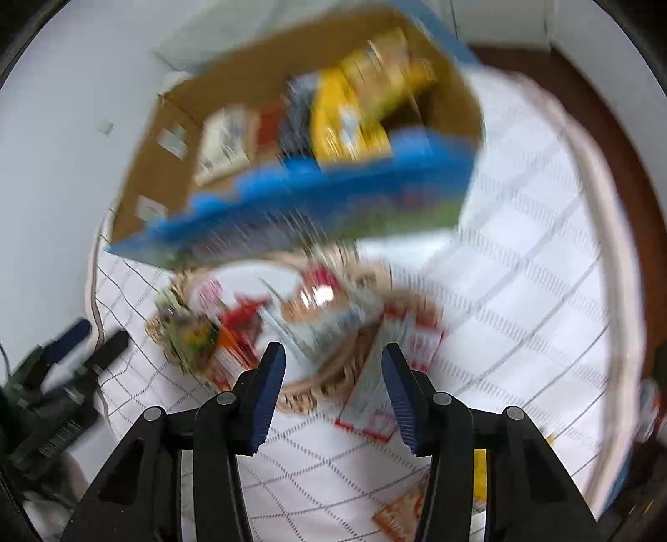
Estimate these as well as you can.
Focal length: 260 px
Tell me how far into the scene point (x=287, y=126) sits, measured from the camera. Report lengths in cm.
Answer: ~26.0cm.
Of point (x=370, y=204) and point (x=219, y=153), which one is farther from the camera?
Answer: Point (x=219, y=153).
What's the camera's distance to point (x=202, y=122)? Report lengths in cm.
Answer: ~33.8cm.
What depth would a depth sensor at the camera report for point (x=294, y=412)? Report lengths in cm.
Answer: ~26.9cm.
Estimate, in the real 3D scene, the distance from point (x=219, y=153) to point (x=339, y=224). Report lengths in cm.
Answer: ~22.3cm.
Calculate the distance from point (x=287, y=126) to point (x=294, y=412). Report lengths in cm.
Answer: ~32.9cm.
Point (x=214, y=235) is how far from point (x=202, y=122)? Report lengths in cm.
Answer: ~28.5cm.
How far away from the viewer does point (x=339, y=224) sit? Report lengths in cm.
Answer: ~20.6cm.
